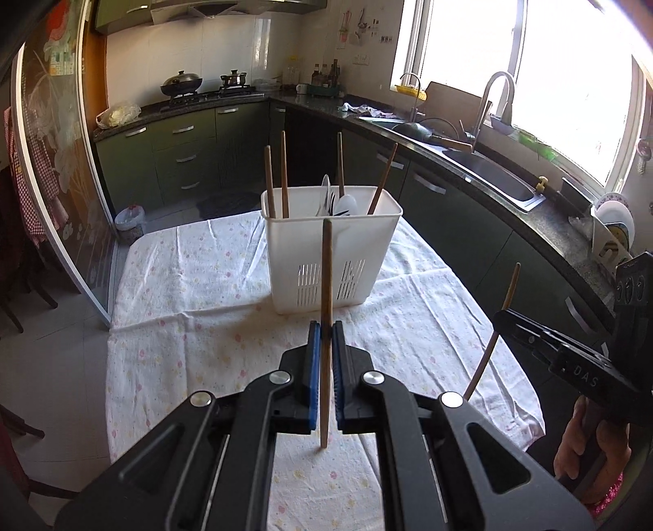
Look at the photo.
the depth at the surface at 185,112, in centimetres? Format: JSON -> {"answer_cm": 121.6}
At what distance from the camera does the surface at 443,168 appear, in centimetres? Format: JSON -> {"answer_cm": 64.2}
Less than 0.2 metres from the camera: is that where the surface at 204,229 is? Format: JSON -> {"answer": false}
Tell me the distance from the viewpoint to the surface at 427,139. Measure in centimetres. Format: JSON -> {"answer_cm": 86.4}
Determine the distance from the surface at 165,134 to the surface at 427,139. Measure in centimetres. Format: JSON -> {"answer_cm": 154.2}
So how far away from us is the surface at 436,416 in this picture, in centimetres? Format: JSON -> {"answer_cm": 6.3}
